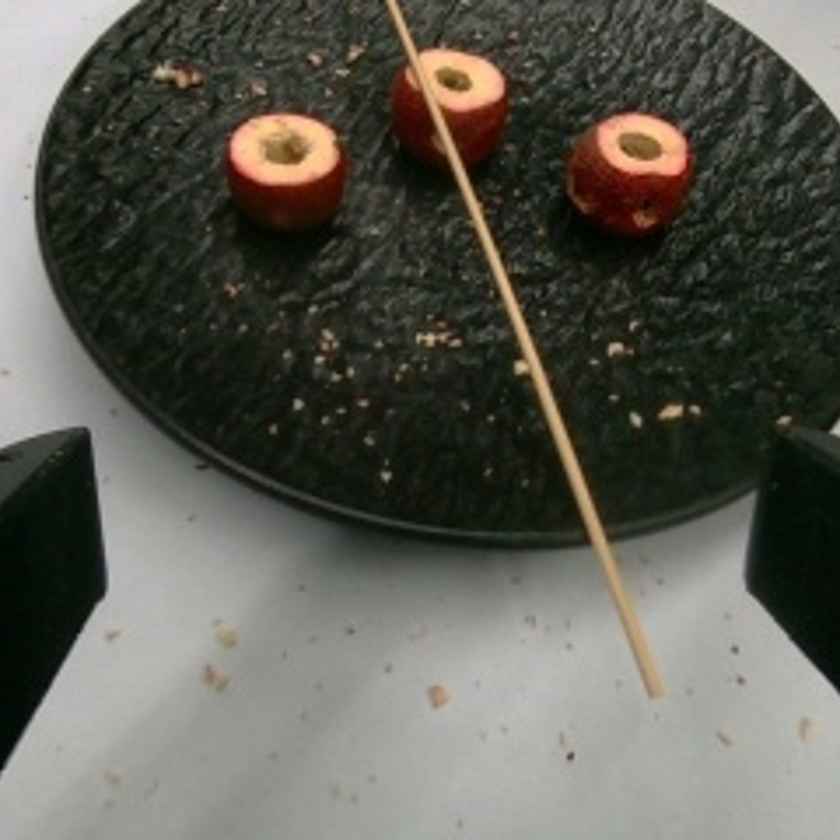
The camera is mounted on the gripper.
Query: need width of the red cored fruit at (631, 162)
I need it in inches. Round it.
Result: about 1 in
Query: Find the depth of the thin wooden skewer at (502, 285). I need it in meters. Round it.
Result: about 0.18 m
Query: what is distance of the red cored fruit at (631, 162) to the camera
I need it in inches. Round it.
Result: about 7 in
